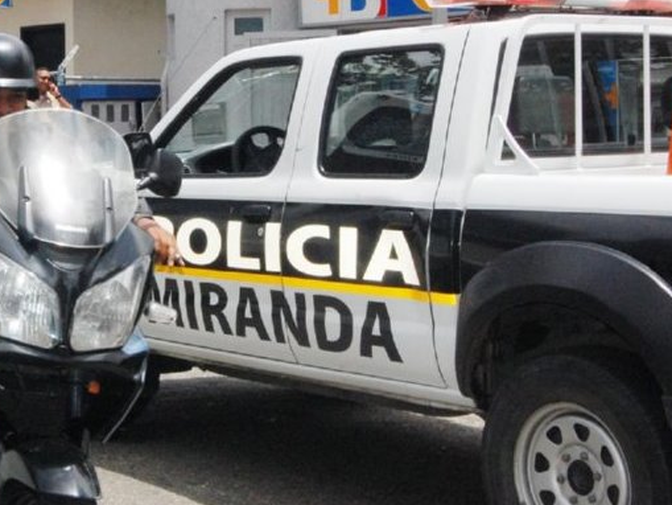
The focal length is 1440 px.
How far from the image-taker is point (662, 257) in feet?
14.6

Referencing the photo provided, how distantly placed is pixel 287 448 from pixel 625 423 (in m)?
2.75

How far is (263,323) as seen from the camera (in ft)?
19.4

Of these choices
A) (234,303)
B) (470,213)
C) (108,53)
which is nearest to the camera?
(470,213)

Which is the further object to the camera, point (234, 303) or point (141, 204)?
point (234, 303)

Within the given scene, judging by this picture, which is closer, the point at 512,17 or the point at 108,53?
the point at 512,17

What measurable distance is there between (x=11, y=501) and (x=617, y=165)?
3.06 m

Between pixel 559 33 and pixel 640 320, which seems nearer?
pixel 640 320

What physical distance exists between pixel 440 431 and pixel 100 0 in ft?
49.9

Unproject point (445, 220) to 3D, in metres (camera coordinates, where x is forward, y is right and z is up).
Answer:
(5.15, 0.39, 0.12)

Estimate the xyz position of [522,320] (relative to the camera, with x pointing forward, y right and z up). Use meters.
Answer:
(4.95, 0.64, -0.23)

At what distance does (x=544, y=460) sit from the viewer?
15.9 ft

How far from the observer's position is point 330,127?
19.3ft

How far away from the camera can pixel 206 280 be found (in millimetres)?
6156

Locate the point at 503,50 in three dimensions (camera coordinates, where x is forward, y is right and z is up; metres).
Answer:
(5.29, 0.62, 0.74)

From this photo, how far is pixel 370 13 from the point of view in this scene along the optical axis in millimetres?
14785

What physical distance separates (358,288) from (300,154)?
0.77 metres

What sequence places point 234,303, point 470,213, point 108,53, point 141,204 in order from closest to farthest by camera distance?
point 141,204 < point 470,213 < point 234,303 < point 108,53

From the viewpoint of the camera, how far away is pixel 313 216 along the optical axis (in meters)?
5.70

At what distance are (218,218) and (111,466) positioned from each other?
1.34m

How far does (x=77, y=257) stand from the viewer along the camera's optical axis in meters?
3.46

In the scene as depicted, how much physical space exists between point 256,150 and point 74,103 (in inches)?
424

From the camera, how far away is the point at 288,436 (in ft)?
23.7
